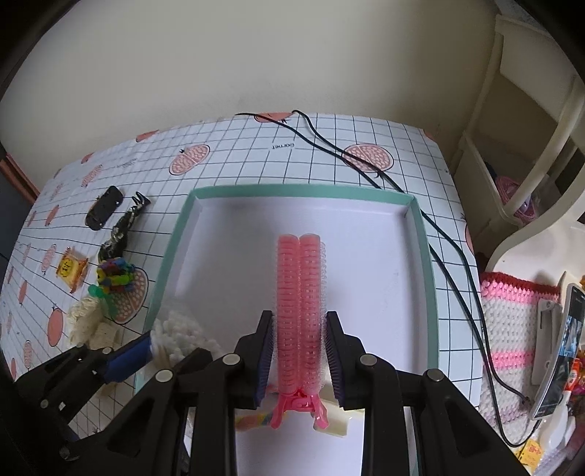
The distance between the lens and the spot at pixel (372, 261) is 21 cm.
Measured from the camera, the closer of the spot at pixel (432, 80) and the spot at pixel (203, 111) is the spot at pixel (432, 80).
Measured from the camera, the spot at pixel (152, 80) is 28 cm away.
In this image, the depth of the spot at pixel (294, 92) is roughly 33 cm.
The vector from the spot at pixel (203, 111) to the spot at pixel (294, 92) has a length of 18 cm.
The spot at pixel (330, 402) is at a depth of 12 cm.
The range from the camera to the spot at pixel (332, 358) is 9 cm.
